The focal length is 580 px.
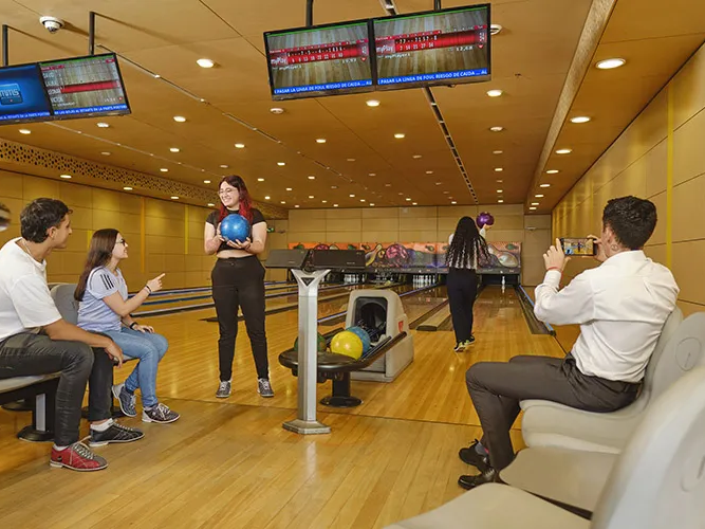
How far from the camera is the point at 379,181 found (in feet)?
41.1

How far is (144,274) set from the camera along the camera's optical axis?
13.6 m

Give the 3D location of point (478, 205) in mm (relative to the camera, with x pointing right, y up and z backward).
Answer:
(3931, 1836, -18228)

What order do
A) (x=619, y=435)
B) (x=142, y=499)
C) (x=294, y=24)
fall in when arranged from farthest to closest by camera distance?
(x=294, y=24)
(x=142, y=499)
(x=619, y=435)

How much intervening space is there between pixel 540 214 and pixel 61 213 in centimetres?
1702

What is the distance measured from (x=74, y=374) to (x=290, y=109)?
4.61 m

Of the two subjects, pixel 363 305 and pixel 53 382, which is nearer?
pixel 53 382

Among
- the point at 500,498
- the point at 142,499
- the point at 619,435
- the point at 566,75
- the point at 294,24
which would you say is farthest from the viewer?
the point at 566,75

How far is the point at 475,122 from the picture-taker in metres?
7.04

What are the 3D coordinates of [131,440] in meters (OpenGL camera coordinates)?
(-1.05, -0.84, -2.73)

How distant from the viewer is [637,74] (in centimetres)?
411

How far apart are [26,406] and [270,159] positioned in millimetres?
7009

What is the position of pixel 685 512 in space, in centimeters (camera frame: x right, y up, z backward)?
(44, -33, -77)

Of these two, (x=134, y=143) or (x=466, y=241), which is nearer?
(x=466, y=241)

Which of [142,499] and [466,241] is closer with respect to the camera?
[142,499]

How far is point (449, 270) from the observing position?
17.9ft

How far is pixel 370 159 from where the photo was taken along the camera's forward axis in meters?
9.70

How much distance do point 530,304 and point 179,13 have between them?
923cm

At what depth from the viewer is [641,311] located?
71.7 inches

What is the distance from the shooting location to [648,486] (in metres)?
0.70

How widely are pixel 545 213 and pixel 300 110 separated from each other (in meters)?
12.7

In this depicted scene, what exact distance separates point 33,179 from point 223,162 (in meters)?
3.52

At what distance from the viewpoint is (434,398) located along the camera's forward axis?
3.65 metres
